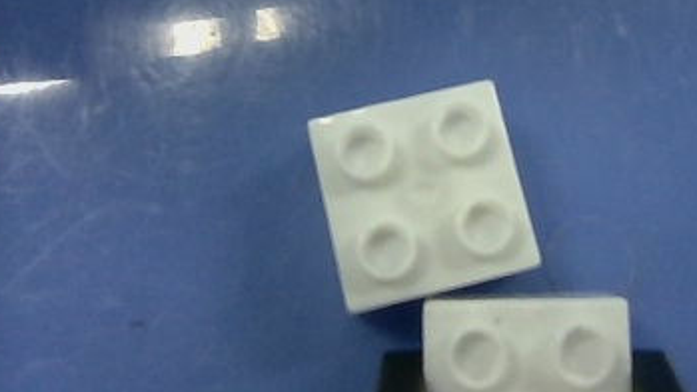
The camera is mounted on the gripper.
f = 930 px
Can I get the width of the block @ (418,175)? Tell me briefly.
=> Around 1.2 inches across.
